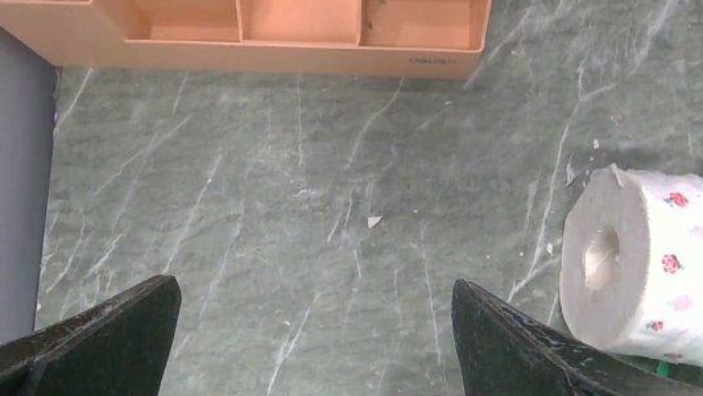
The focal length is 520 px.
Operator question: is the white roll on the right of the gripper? yes
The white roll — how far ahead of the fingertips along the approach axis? 6.9 cm
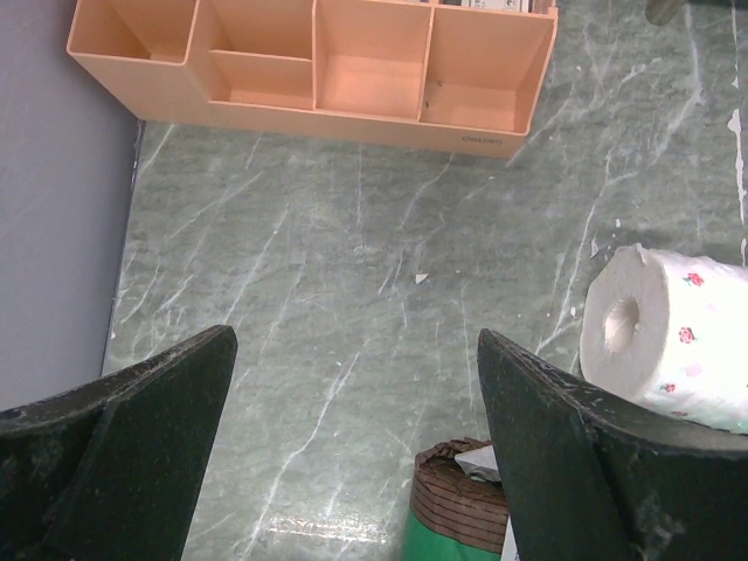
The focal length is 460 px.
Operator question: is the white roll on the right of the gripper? yes
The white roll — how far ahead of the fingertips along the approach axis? 5.8 cm
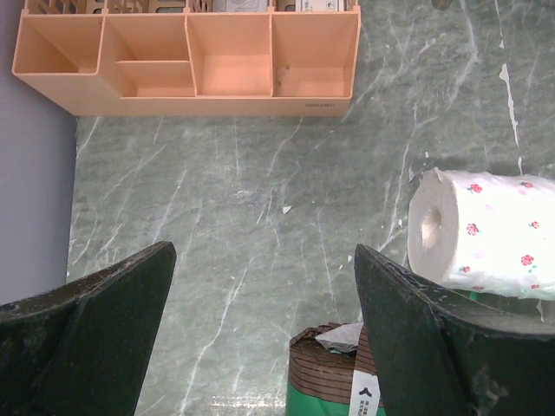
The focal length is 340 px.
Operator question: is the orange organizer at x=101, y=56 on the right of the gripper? no
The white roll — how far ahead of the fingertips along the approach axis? 7.6 cm
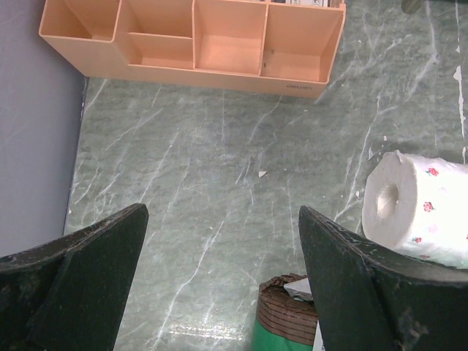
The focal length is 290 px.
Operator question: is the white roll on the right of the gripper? yes
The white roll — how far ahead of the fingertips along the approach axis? 5.8 cm
